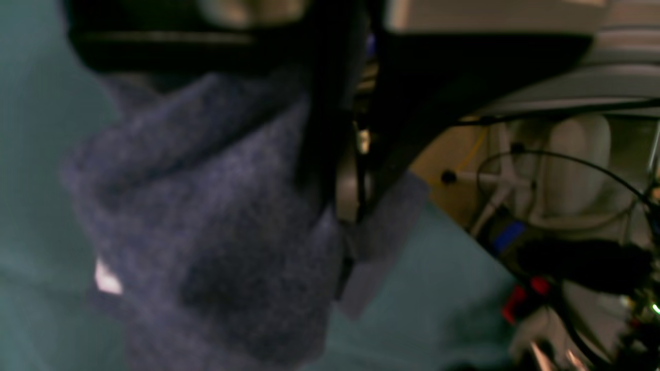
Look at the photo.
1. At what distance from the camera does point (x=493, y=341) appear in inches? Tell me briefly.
Roughly 17.5 inches.
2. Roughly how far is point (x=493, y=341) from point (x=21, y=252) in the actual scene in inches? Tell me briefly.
They're about 22.2 inches apart.
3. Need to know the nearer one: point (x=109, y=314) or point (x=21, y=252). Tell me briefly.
Going with point (x=21, y=252).
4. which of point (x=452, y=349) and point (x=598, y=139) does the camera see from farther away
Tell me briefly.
Farther: point (x=598, y=139)
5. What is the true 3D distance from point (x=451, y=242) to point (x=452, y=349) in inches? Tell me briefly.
Looks like 6.3 inches.
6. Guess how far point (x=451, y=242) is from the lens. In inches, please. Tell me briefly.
It's about 13.6 inches away.
